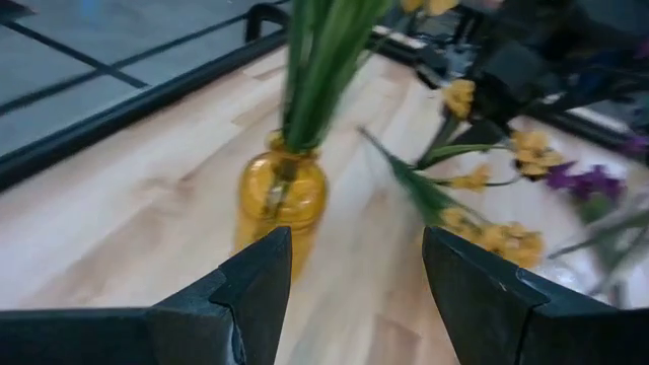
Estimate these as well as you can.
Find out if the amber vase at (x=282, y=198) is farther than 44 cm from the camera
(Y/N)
N
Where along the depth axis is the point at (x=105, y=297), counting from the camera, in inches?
It's 9.0 in away.
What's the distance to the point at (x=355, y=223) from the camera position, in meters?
Looks like 0.337 m.
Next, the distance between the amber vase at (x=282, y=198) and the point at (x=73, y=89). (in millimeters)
They're about 2076 mm apart.
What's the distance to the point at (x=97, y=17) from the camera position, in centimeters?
Roughly 232.8 cm from the viewpoint.
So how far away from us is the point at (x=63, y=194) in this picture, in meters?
About 0.279 m from the camera.
